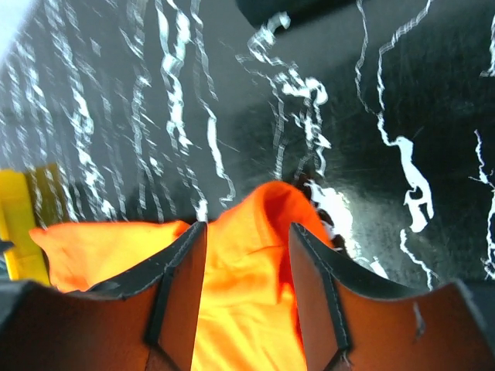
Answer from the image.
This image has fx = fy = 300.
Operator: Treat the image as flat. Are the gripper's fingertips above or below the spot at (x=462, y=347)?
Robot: above
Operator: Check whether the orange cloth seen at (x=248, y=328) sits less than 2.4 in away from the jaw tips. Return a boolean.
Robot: false
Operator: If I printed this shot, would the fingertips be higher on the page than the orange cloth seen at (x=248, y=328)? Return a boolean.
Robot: true
